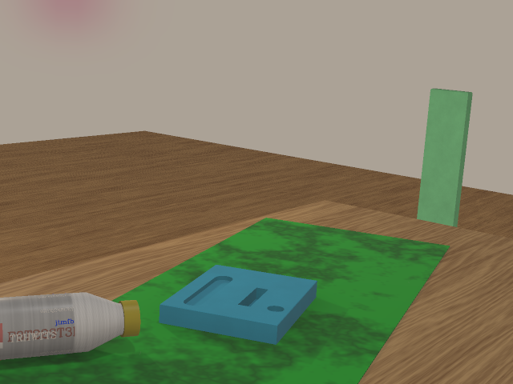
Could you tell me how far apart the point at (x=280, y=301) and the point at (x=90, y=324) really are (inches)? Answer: 7.7
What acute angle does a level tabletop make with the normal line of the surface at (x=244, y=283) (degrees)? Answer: 90
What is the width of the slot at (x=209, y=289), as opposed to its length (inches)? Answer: 0.7
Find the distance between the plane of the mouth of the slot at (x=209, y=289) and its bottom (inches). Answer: 0.2
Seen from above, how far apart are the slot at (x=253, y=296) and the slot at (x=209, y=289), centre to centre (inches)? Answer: 1.7
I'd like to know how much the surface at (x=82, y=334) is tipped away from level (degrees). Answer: 87
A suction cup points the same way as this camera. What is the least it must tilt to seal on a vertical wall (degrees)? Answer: 12
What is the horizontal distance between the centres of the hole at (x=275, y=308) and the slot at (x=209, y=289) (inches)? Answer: 3.0
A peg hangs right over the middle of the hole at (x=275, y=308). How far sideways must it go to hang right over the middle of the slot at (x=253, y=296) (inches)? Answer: 1.4
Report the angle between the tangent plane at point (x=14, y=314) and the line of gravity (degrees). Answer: 47
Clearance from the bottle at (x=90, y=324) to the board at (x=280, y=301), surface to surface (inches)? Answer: 1.7
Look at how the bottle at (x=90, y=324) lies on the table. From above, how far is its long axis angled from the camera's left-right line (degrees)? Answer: 22
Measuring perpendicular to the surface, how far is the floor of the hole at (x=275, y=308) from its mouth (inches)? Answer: 0.2
